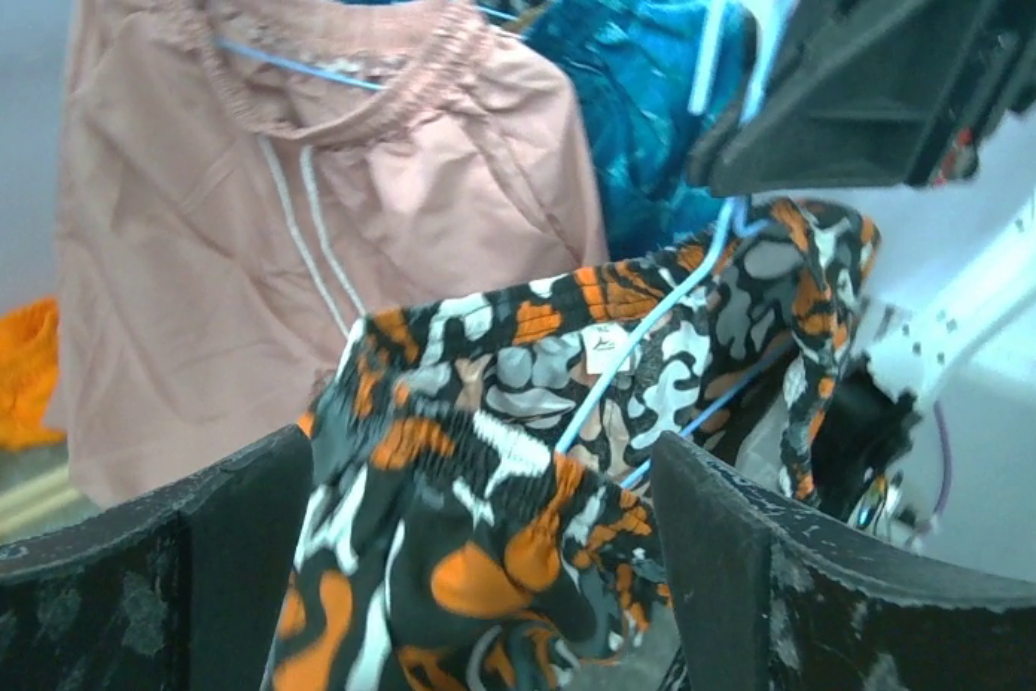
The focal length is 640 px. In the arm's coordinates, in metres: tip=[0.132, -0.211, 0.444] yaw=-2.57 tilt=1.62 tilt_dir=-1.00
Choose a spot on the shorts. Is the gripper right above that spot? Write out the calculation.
Shorts: pixel (474, 521)
Spot straight below the gripper: (481, 569)
Offset right in the picture ≈ -0.003 m
Offset up in the picture ≈ 0.012 m
Picture right, in the arm's axes = (cos(yaw), sin(yaw)) = (cos(-2.57), sin(-2.57)) = (-0.841, -0.541)
Picture up, in the arm's axes = (-sin(yaw), cos(yaw)) = (0.541, -0.841)
Move = offset right × picture right + offset up × picture up = -0.003 × (-0.841, -0.541) + 0.012 × (0.541, -0.841) = (0.009, -0.008) m
Goal = tip + move = (0.132, -0.211) + (0.009, -0.008) = (0.141, -0.219) m
Length of the move = √(0.009² + (-0.008)²) = 0.012 m
Lined up (within 0.02 m)? 0.012 < 0.02, so yes
